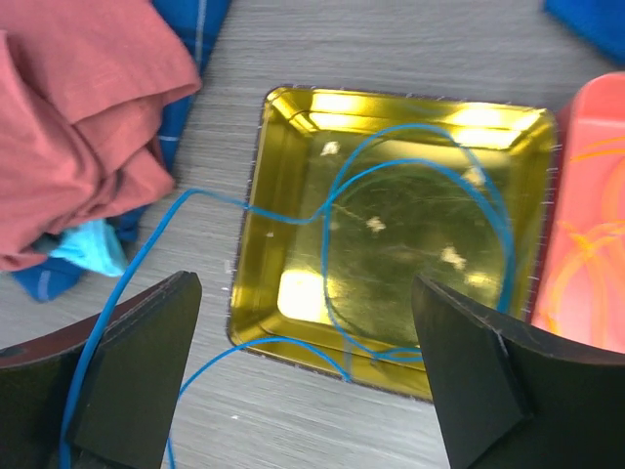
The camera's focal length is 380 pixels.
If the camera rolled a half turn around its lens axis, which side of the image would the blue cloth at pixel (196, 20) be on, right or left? right
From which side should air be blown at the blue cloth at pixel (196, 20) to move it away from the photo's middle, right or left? right
